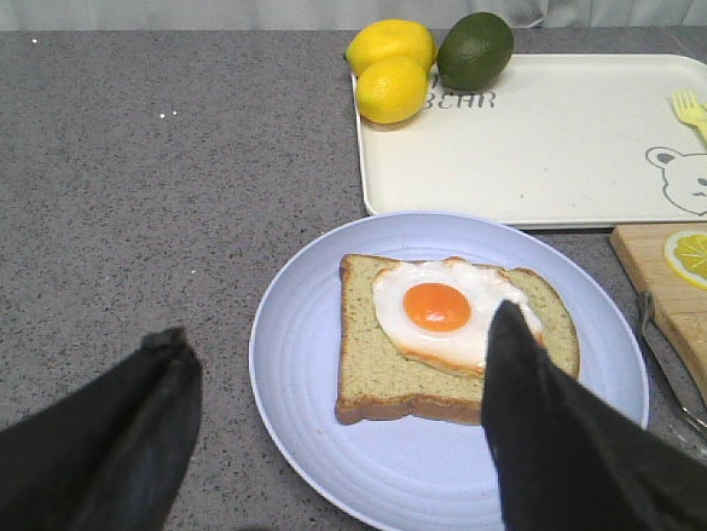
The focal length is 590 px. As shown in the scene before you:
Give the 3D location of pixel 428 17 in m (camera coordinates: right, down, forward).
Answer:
(0.089, -0.295, 0.698)

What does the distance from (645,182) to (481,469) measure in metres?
0.31

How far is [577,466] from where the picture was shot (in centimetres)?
8.2

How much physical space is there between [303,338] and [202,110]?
0.30 m

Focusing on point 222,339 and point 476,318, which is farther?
point 222,339

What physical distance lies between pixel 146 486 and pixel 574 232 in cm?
42.2

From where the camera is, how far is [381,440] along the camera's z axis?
0.33 meters

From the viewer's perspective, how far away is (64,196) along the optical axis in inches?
18.62

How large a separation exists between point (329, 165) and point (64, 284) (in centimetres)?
22.6

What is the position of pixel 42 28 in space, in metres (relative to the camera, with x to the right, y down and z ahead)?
(-0.352, -0.269, 0.668)

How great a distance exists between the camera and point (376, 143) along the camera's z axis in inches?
20.88

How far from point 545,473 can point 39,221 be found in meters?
0.45

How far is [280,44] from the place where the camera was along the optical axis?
663mm

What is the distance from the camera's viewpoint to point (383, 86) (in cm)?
51.8

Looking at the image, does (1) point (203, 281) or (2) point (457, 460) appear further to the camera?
(1) point (203, 281)

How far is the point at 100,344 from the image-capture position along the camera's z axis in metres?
0.38

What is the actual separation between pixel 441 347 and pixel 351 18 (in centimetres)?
48.9

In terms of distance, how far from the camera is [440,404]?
1.079 ft

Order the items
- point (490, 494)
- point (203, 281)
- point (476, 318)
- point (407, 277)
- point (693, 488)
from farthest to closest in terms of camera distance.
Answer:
point (203, 281) > point (407, 277) > point (476, 318) > point (490, 494) > point (693, 488)

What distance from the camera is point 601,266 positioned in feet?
1.42

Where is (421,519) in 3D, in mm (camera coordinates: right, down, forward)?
(33, 123, 296)

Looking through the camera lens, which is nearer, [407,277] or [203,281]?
[407,277]

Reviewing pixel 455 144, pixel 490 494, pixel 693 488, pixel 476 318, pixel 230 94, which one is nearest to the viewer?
pixel 693 488
